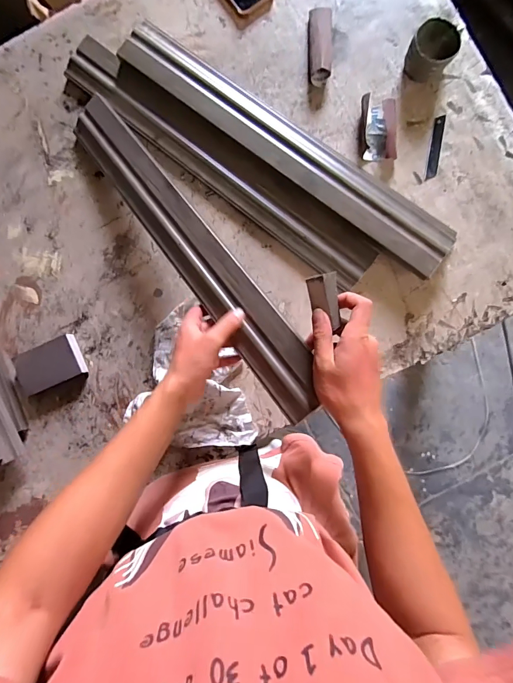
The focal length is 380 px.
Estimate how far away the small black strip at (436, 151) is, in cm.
60.2
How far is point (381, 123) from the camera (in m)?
0.576
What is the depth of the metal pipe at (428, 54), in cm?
58.6
